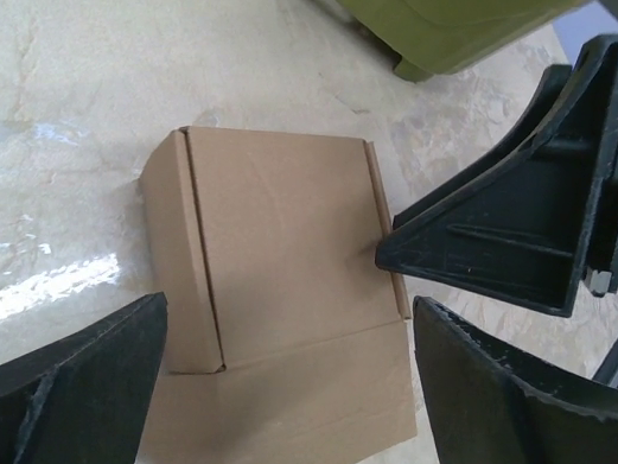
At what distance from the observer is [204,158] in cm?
19.5

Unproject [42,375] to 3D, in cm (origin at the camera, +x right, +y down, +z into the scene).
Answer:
(-4.8, 2.6, 8.3)

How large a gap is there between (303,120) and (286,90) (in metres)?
0.02

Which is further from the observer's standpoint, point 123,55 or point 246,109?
point 246,109

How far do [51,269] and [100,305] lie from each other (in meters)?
0.03

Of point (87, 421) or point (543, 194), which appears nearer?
point (87, 421)

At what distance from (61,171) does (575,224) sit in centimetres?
22.6

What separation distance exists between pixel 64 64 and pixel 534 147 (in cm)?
22.4

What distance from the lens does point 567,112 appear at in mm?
161

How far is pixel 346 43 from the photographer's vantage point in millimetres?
358

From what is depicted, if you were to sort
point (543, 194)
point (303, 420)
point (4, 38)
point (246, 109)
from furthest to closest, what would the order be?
point (246, 109) → point (4, 38) → point (303, 420) → point (543, 194)

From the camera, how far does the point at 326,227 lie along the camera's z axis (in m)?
0.22

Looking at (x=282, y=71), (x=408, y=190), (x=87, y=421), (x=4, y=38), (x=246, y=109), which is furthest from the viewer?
(x=408, y=190)

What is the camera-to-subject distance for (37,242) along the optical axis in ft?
0.68

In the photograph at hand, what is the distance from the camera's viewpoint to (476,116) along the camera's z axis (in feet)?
1.43

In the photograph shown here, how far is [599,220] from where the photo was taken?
17.7 cm

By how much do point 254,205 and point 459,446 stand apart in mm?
130

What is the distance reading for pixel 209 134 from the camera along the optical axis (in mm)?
199

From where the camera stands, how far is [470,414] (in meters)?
0.10

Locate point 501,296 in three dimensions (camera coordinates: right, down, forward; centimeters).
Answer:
(7.7, 2.6, 18.4)

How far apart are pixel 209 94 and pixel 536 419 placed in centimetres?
25.5

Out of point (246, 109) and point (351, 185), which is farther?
point (246, 109)

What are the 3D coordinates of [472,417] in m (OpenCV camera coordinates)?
(0.034, 0.038, 0.095)
